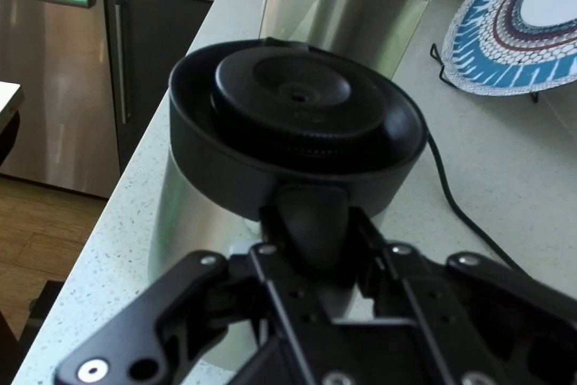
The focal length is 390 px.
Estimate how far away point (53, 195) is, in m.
1.469
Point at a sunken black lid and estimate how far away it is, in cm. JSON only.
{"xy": [290, 118], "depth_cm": 15.8}
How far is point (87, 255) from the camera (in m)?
0.345
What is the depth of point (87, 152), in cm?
126.2
